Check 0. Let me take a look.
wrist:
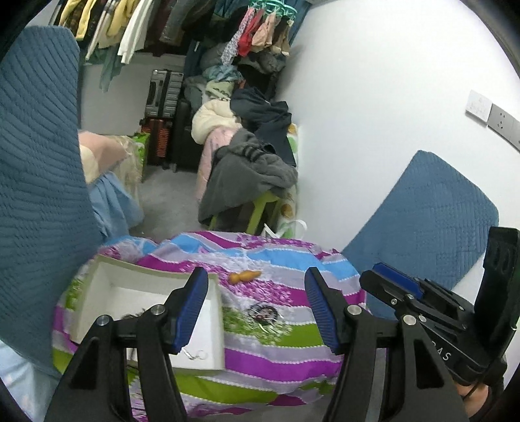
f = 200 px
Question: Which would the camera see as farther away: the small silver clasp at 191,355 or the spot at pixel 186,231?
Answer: It would be the spot at pixel 186,231.

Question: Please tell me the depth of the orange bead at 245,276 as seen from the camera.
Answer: Depth: 475 mm.

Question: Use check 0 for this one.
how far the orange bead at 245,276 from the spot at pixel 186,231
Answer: Somewhere around 792 mm.

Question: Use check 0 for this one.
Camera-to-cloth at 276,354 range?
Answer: 356 mm.

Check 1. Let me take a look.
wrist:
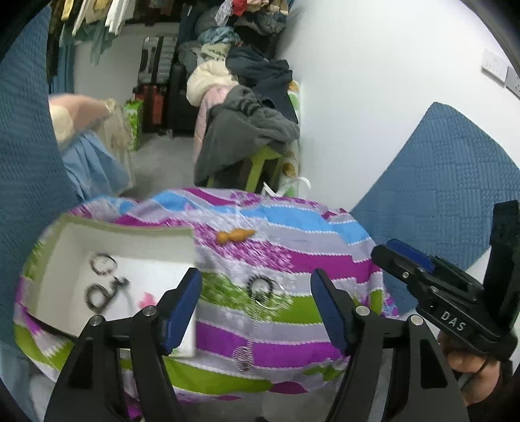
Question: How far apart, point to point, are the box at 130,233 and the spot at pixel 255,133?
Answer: I'd say 571 mm.

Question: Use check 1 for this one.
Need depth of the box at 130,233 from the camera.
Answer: Roughly 261 mm.

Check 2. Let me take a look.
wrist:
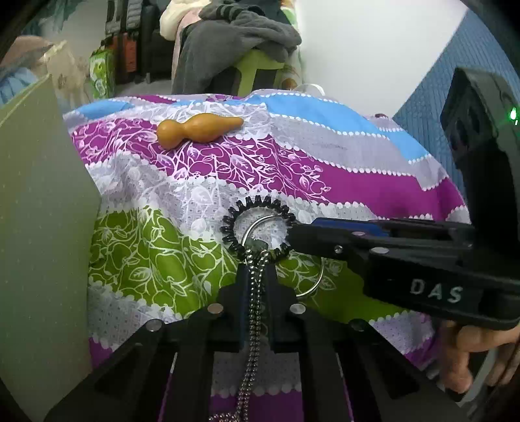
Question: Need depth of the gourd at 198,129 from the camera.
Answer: Looks like 163 mm.

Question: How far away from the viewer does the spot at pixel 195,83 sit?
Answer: It's roughly 524 mm from the lens.

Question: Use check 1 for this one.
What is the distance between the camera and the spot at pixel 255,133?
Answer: Somewhere near 686 mm.

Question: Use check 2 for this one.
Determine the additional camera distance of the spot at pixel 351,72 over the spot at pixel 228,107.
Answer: My estimate is 213 mm.

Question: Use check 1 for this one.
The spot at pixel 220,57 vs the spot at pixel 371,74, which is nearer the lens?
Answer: The spot at pixel 371,74, by the look of it.

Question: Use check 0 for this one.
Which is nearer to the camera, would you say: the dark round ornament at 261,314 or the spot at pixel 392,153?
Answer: The dark round ornament at 261,314 sits closer.

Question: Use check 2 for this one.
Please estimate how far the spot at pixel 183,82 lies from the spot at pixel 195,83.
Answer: I get 89 mm.

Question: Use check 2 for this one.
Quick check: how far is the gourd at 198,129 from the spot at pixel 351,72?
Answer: I'd say 548 mm.

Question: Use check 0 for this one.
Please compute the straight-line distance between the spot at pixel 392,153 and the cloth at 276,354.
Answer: Around 681 mm.

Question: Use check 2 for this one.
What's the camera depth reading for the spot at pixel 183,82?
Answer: Roughly 564 mm.

